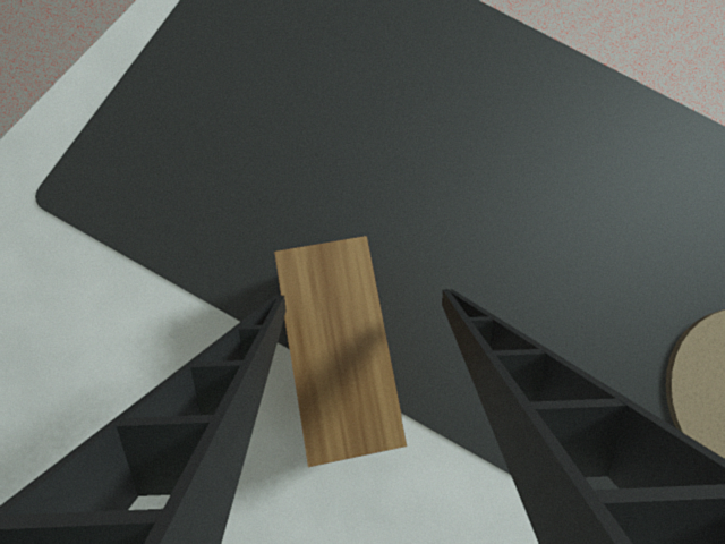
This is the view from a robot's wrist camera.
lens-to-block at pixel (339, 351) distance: 7 in
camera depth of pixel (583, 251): 9 in
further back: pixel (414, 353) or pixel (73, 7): Pixel (73, 7)
